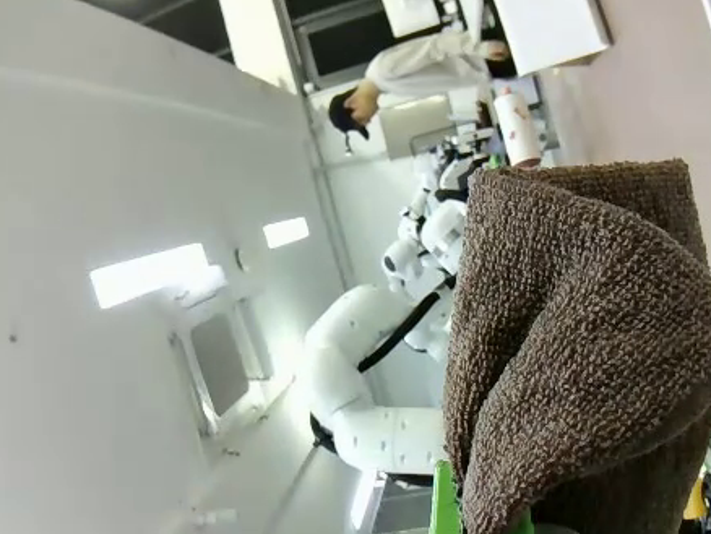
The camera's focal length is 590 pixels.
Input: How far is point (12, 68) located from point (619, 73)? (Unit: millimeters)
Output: Roughly 2608mm.
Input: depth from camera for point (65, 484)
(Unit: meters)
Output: Roughly 1.992m.
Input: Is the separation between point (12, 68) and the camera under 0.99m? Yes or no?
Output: No.
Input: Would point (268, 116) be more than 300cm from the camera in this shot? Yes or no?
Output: Yes.
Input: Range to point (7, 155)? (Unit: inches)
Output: Roughly 85.6in.
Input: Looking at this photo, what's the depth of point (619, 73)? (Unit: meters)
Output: Roughly 0.541m.
